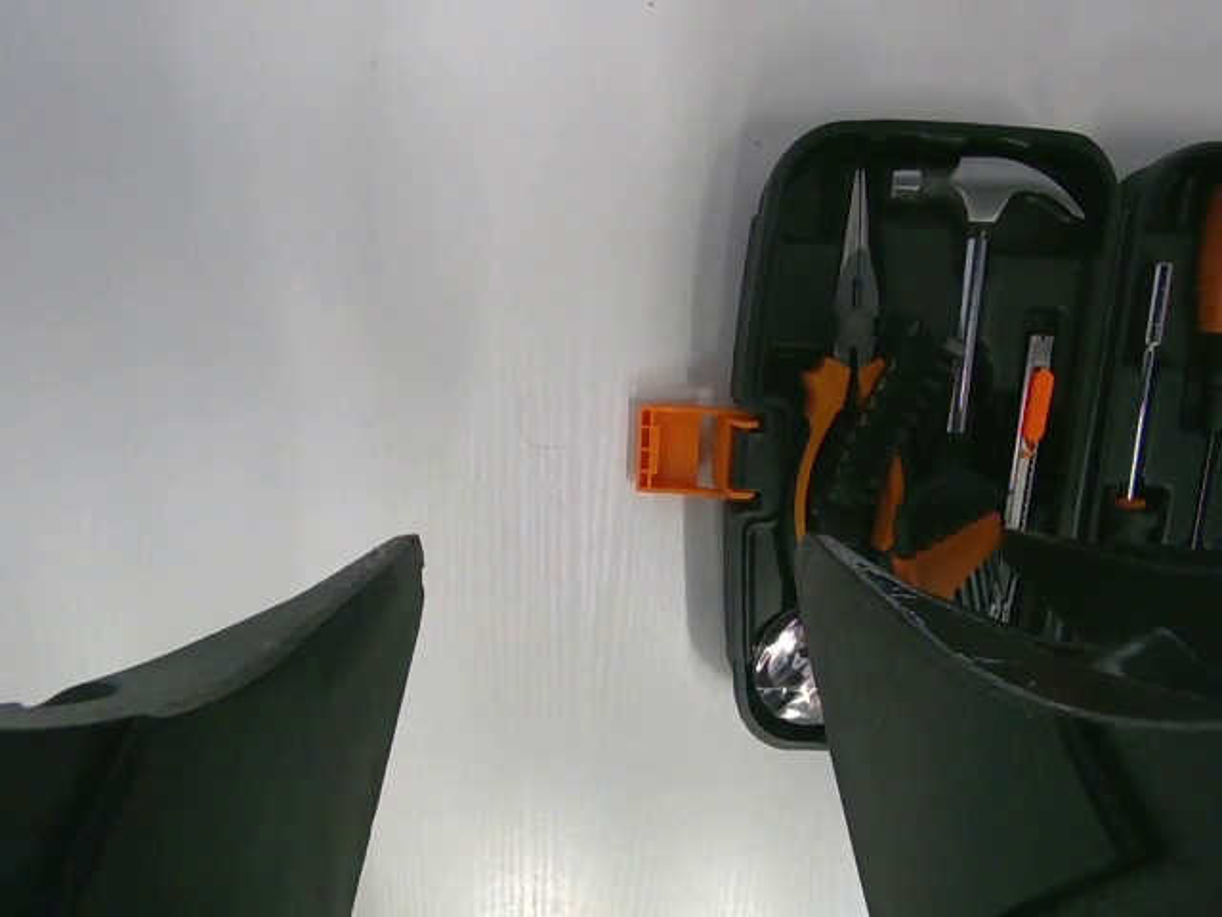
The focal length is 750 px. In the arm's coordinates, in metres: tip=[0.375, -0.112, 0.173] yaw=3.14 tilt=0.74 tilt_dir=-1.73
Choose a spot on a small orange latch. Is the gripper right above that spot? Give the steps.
Small orange latch: pixel (673, 430)
Going straight down, the gripper lands at: (559, 446)
Offset right in the image: about 0.046 m
Offset up in the image: about 0.006 m
Image right, in the arm's axes = (cos(yaw), sin(yaw)) = (cos(3.14), sin(3.14)) = (-1.000, 0.002)
Image up, in the arm's axes = (-sin(yaw), cos(yaw)) = (-0.002, -1.000)
Move = offset right * image right + offset up * image up = 0.046 * (-1.000, 0.002) + 0.006 * (-0.002, -1.000) = (-0.046, -0.006) m
New position = tip + move = (0.375, -0.112) + (-0.046, -0.006) = (0.329, -0.118) m
Length of the move = sqrt((-0.046)^2 + (-0.006)^2) = 0.046 m
Lined up (within 0.02 m)? 0.046 >= 0.02, so no
